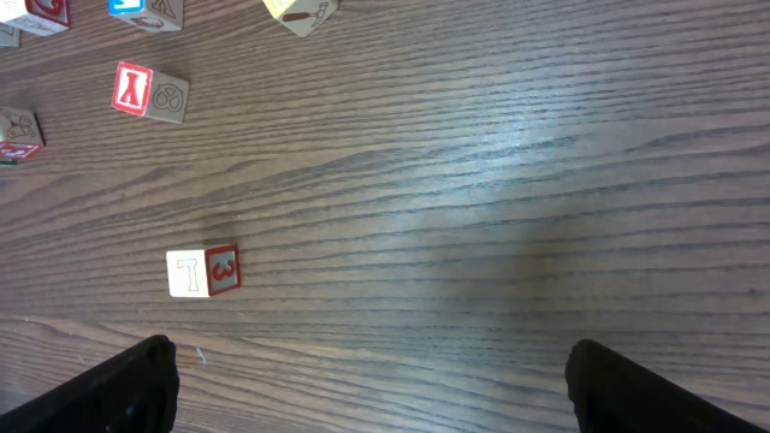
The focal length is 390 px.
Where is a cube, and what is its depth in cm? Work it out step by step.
Pixel: (205, 270)
Opposite edges: (201, 249), (206, 297)
Size in pixels = √((206 - 201)² + (297 - 249)²) = 48 px
True size ≈ 2.9 cm
Distance from the camera = focal length · true size / size in pixels = 390 · 2.9 / 48 = 23.6 cm
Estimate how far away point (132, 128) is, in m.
0.284
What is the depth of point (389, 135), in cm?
22.2
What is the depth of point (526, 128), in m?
0.198
